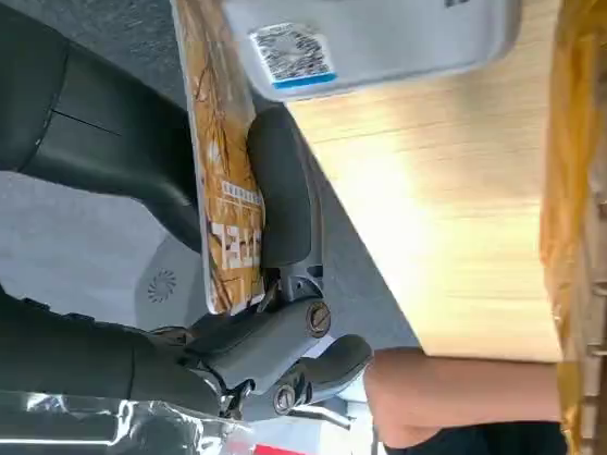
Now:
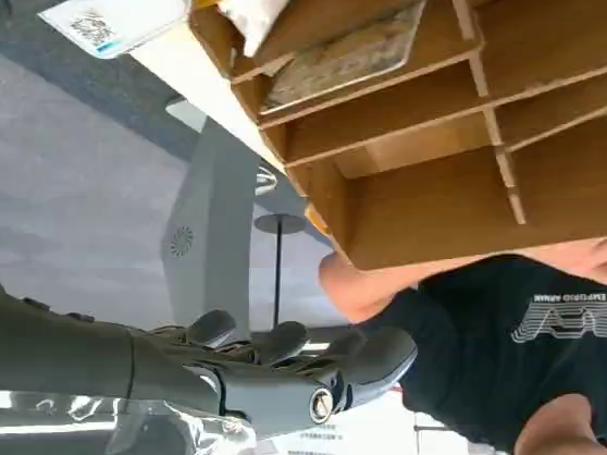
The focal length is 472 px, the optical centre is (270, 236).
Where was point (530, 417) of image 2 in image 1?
out of view
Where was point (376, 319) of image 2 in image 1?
[414, 443]
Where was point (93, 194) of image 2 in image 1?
[62, 210]
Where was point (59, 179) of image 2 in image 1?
[29, 188]
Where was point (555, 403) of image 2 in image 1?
out of view
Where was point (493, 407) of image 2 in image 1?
out of view
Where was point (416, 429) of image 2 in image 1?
out of view
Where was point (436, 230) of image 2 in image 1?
out of view
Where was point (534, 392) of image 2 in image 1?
out of view
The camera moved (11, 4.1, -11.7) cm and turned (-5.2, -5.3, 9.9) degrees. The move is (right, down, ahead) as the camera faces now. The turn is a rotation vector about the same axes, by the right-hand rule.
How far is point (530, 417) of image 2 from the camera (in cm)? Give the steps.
In image 1: out of view, so can't triangulate
Estimated depth ≈ 75.9 cm
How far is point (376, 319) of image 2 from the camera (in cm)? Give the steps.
In image 1: (414, 443)
Lens distortion: small
With the camera's turn undone = (414, 443) rotated by (5.2, 5.3, -9.9) degrees = (488, 369)
Shift in x = 488 - 376 = 112 px
Pixels from centre = 488 - 270 = 218 px
Depth = (focal length · move right - pixels from centre · move ahead) / shift = (472 · 11 - 218 · (-11.7)) / 112 = (5192 - (-2550.6)) / 112 = 7742.6 / 112 = 69.1 cm
